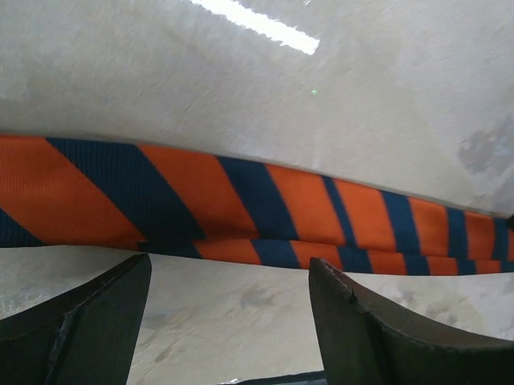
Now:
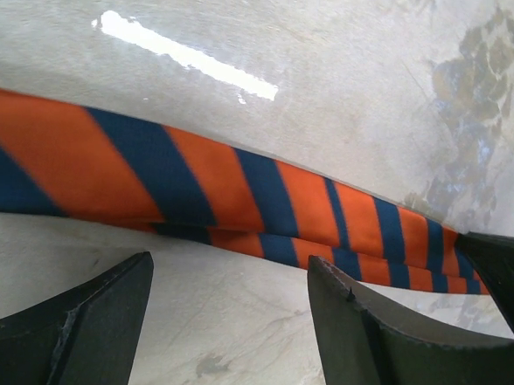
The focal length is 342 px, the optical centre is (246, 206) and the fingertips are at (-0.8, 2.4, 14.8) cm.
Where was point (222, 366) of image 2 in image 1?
[265, 299]
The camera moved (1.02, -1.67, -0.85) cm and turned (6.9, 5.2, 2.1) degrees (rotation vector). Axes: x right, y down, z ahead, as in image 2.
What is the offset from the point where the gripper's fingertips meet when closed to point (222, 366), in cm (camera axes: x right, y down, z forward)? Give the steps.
Match in image 1: (265, 299)
Lens distortion: small, but the parallax is too slight for a reliable depth
Depth by eye ≈ 19.7 cm
Right of the camera = (x - centre x) × depth / focal length = (222 - 246) × 19.7 / 342 = -1.4 cm
Down from the camera = (y - centre y) × depth / focal length = (366 - 206) × 19.7 / 342 = 9.2 cm
From the fingertips = (right, down, depth) - fingertips = (-1.4, 9.2, 19.7) - (-0.8, 2.4, 14.8) = (-0.6, 6.8, 4.9) cm
Would the fingertips close on that exact spot? no
